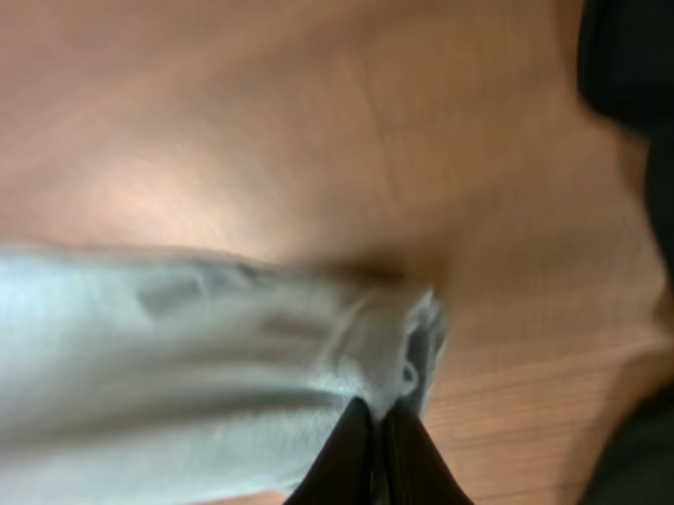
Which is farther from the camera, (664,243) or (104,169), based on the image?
(104,169)

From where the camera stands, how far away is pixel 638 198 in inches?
9.25

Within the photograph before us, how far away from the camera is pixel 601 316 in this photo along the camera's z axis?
25.3 centimetres

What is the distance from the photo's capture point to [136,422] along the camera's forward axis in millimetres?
386

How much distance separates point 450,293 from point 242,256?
146mm

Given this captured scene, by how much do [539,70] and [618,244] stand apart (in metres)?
0.107

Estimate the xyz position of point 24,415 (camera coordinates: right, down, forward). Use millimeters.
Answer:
(-277, 146, 430)

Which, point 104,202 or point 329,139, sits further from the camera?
point 104,202

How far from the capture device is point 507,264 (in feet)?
0.872

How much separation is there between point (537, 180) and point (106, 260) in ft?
1.040

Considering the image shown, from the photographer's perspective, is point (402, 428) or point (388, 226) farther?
point (388, 226)

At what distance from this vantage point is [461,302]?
0.280 metres

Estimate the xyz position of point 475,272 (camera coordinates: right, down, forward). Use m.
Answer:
(0.085, 0.013, 0.273)

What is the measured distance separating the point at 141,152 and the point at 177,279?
3.74 inches

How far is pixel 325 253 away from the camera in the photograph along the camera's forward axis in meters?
0.304

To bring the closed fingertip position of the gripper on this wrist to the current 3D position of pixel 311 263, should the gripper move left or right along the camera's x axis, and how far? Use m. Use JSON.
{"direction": "left", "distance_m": 0.025}

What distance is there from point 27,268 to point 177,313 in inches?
5.71

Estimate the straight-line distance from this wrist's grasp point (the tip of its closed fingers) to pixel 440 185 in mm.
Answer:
198

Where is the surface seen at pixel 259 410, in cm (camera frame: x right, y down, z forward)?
(-5.6, 11.6, 34.0)

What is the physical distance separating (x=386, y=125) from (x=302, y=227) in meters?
0.087

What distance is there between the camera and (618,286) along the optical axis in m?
0.247

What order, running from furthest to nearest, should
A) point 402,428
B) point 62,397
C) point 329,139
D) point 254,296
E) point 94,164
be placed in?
point 62,397, point 94,164, point 254,296, point 329,139, point 402,428

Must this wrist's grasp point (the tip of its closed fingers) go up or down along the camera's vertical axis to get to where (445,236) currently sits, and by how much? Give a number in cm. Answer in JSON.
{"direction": "up", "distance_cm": 4.4}

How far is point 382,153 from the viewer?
0.279 metres

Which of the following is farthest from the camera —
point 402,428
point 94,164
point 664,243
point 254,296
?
point 94,164

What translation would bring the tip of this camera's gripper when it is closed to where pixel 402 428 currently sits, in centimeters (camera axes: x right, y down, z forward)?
(0.2, -0.6, -2.0)

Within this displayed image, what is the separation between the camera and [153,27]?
313mm
